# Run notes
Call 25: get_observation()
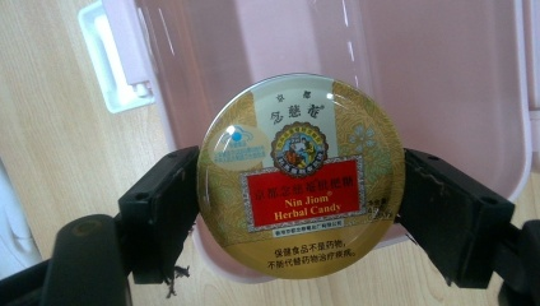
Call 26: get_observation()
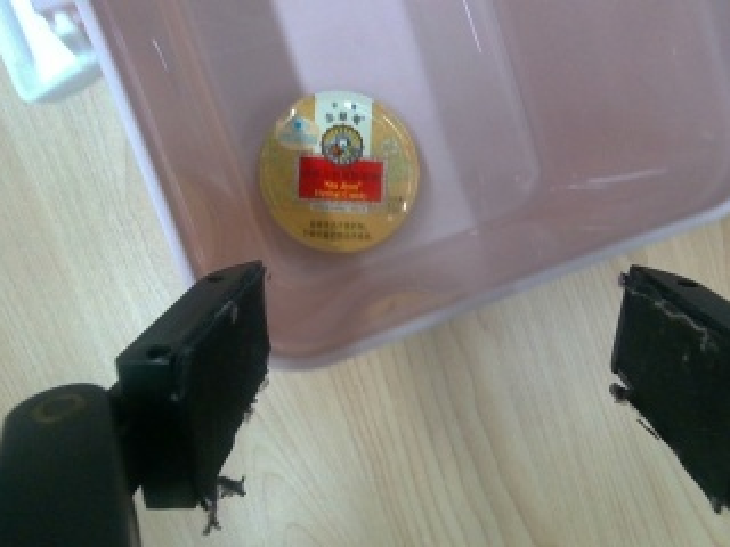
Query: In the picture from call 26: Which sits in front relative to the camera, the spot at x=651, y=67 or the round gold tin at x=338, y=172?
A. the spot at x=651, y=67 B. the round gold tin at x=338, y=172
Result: A
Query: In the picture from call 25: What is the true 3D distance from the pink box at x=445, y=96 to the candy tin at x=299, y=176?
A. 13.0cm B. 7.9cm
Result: A
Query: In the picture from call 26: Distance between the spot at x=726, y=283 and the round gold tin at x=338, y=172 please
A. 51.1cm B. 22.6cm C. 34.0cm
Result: B
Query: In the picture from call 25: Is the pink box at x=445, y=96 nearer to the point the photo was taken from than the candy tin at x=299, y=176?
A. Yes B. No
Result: B
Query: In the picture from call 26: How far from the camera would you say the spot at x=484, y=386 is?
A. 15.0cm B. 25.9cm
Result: B
